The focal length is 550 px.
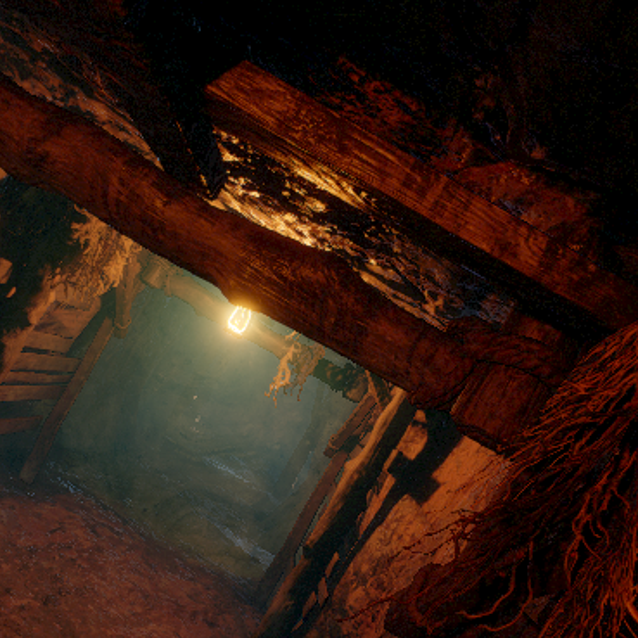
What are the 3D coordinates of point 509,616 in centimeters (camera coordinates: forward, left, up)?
(213, -79, -122)

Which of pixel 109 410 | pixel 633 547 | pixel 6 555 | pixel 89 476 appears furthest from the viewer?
pixel 109 410

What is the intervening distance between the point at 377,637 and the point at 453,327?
2815 mm

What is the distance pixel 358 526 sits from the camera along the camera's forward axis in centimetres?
682

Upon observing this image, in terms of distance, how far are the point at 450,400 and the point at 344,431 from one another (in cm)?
568

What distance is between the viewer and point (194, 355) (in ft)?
57.0

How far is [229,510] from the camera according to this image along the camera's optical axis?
1211 cm

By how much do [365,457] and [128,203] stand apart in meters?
4.10

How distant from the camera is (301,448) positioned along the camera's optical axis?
1723 cm

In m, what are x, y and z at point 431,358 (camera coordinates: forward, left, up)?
(2.53, -0.51, -0.19)

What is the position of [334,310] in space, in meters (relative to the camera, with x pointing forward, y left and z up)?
(2.52, -0.07, 0.02)

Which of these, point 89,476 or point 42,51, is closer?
point 42,51

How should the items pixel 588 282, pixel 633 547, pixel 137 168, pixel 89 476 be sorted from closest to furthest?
pixel 633 547 → pixel 588 282 → pixel 137 168 → pixel 89 476

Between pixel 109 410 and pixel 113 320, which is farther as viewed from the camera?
pixel 109 410

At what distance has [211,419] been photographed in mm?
22382

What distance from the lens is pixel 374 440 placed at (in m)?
5.89

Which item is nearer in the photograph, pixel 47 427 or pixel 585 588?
pixel 585 588

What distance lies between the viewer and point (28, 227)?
6.15 meters

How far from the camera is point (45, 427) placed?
27.5 ft

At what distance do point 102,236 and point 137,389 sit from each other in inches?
315

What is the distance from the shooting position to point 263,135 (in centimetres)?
212

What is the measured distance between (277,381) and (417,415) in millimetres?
2162

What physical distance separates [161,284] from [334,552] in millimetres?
5037
